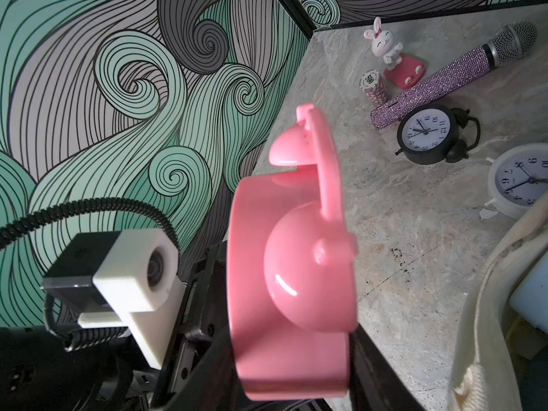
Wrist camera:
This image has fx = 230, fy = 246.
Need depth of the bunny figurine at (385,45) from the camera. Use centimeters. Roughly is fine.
42
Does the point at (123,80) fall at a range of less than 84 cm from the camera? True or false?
true
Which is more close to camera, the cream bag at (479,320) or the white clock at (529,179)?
cream bag
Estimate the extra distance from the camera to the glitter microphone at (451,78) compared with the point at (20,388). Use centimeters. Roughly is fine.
23
